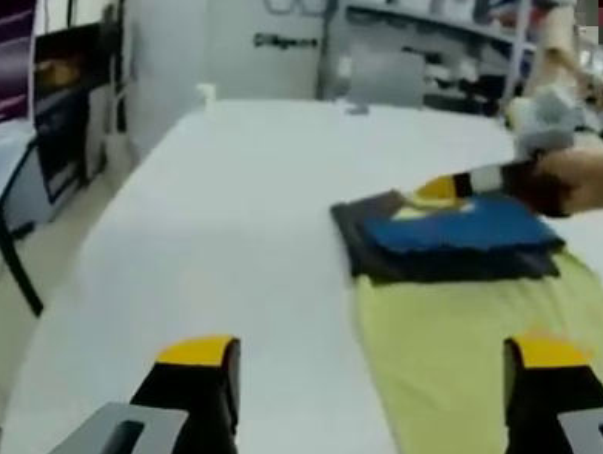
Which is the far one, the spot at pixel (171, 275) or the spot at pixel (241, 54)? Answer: the spot at pixel (241, 54)
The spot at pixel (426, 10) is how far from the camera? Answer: approximately 1.87 m
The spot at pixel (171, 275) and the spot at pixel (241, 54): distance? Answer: approximately 2.59 m
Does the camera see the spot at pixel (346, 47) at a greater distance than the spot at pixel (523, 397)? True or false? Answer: true
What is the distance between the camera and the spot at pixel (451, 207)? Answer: approximately 0.48 m
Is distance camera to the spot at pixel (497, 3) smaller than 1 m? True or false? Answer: false
